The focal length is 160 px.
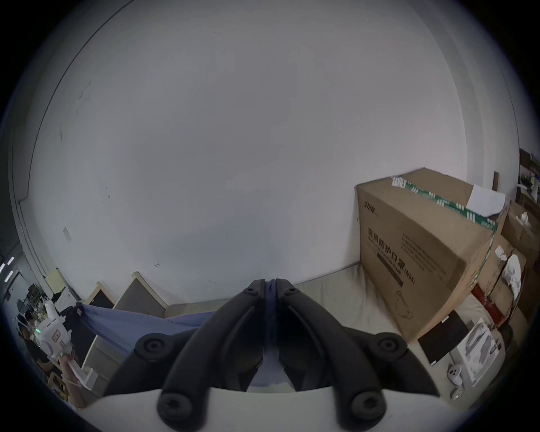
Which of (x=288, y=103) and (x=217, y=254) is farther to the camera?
(x=217, y=254)

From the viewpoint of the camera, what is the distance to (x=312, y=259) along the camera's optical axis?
869 millimetres

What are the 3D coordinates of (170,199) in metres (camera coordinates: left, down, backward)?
(0.494, -0.084, -0.694)

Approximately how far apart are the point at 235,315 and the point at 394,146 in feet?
3.062

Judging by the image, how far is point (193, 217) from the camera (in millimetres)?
738

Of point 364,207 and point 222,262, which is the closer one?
point 364,207

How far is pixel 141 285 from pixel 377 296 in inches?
60.35

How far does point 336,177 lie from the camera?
0.685 metres

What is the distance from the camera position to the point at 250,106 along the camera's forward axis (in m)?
0.546

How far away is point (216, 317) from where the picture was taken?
0.065m

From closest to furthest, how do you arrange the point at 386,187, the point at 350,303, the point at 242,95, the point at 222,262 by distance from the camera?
the point at 242,95 → the point at 386,187 → the point at 350,303 → the point at 222,262

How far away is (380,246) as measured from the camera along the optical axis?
1.970 feet

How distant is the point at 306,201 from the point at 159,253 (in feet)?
2.984

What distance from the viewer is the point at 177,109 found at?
1.717 feet

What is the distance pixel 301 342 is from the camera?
0.203 ft

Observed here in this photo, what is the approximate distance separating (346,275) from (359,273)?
0.079 metres

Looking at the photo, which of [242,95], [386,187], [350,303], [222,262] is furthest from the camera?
[222,262]

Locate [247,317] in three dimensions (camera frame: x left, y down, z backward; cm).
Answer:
(1.1, 5.1, -7.0)

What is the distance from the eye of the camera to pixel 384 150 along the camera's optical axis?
2.015 ft

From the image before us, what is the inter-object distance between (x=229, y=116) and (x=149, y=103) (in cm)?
43.2

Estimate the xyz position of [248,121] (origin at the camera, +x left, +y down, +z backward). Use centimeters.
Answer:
(8.8, -38.6, -57.3)

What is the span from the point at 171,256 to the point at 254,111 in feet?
2.948

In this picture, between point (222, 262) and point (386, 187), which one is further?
point (222, 262)
